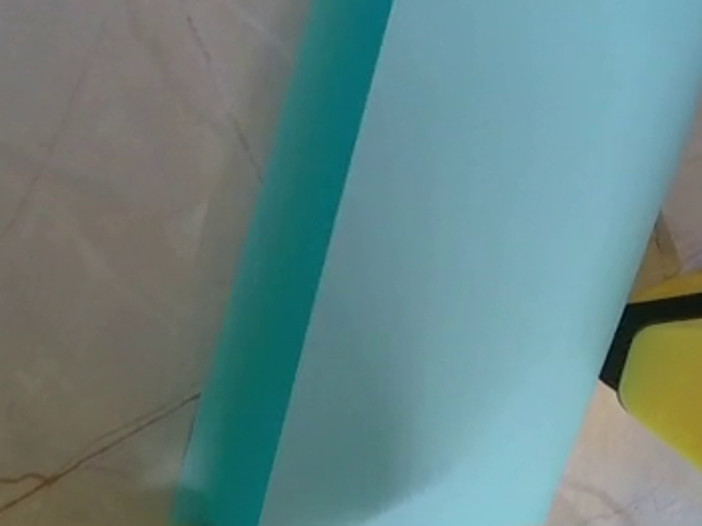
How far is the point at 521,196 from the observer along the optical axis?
10.7cm

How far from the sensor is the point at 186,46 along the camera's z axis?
0.068 m

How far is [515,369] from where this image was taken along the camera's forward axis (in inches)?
4.80

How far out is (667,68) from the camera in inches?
5.03

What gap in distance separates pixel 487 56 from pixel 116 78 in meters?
0.046

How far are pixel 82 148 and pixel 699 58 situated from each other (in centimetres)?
11.2

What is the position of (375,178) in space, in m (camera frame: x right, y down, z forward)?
(0.003, -0.009, 0.085)

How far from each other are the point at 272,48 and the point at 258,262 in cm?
2.2

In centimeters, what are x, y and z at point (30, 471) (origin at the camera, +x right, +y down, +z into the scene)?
(-3.0, 1.9, 7.2)

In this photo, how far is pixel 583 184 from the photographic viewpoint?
0.119 metres

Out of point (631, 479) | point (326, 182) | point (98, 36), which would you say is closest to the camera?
point (98, 36)

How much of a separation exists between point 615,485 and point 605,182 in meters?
0.105

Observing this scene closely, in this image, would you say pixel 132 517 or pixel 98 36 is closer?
pixel 98 36

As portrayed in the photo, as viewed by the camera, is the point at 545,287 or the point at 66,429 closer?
the point at 66,429

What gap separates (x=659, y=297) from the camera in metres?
0.152

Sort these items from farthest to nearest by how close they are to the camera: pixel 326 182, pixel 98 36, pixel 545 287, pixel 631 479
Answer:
pixel 631 479 → pixel 545 287 → pixel 326 182 → pixel 98 36

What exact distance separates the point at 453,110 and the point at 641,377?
0.066 m

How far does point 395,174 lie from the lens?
0.087 m

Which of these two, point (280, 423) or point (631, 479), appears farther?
point (631, 479)

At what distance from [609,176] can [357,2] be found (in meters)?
0.062

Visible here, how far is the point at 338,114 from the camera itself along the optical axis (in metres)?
0.081

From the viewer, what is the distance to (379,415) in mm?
99

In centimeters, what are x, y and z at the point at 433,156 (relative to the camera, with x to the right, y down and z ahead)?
(1.0, -1.2, 9.1)
